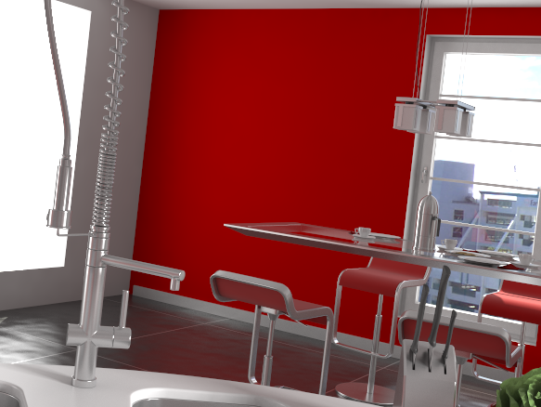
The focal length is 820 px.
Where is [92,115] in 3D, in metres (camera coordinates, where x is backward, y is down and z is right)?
(-6.73, -0.73, -1.48)

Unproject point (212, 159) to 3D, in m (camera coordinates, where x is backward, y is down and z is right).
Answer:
(-7.05, -0.38, -0.50)

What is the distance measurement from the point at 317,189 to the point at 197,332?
4.81ft

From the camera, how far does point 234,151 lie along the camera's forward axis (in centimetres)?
695

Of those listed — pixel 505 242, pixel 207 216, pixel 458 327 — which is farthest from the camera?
pixel 207 216

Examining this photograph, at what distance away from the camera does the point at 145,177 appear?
24.3ft

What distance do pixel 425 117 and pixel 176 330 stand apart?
285 cm

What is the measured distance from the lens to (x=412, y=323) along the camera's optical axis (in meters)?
3.17

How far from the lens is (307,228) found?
4635mm

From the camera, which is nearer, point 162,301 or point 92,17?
point 92,17

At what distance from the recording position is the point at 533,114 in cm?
593

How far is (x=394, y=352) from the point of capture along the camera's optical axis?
20.5 feet

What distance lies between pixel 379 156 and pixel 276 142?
2.91 feet

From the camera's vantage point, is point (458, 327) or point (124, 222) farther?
point (124, 222)

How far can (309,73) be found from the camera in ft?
21.7

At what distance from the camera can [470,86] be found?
6136 mm

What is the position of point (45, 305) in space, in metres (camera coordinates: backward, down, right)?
(-6.52, 0.82, -1.80)

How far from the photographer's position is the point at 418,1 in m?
5.97

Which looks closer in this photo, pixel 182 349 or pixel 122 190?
pixel 182 349

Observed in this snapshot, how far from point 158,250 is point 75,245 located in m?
0.83

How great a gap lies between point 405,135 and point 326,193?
781 mm

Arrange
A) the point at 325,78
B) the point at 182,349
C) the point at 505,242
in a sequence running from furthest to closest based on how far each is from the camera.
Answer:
the point at 325,78, the point at 505,242, the point at 182,349

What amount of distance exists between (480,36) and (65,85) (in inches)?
129
